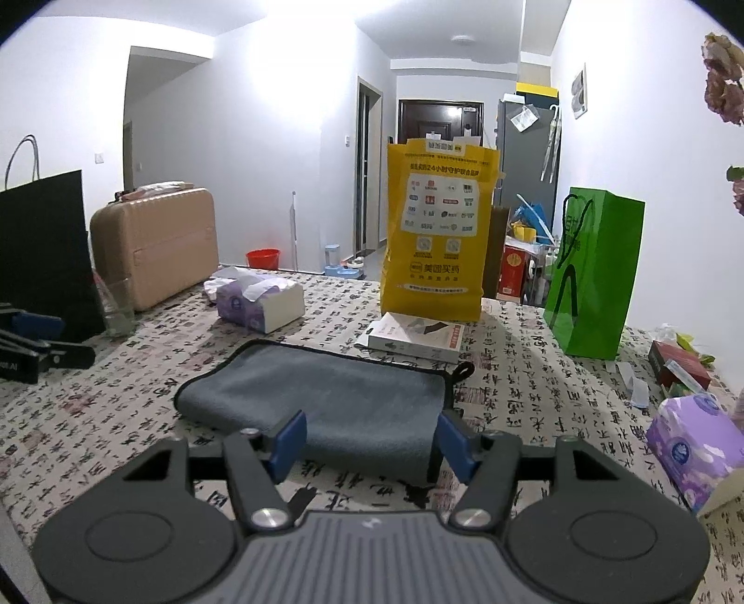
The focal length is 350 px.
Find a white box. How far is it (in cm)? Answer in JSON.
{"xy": [427, 338], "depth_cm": 49.6}
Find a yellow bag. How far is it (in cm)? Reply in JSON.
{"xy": [440, 183], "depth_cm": 47.4}
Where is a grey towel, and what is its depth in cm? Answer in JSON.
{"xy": [373, 414], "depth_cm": 34.9}
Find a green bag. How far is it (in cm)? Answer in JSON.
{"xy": [590, 292], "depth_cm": 45.5}
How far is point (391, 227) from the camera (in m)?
0.558
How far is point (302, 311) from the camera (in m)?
0.608
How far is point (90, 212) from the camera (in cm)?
189.9
